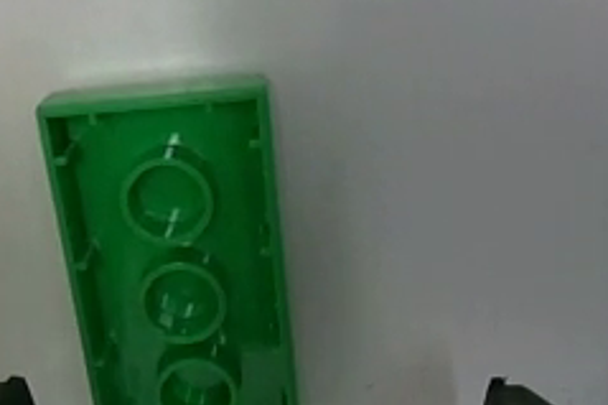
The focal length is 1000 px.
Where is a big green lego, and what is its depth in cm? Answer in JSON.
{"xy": [164, 169], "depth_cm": 14.3}
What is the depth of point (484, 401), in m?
0.161
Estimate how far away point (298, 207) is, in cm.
15.4
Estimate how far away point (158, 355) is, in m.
0.158
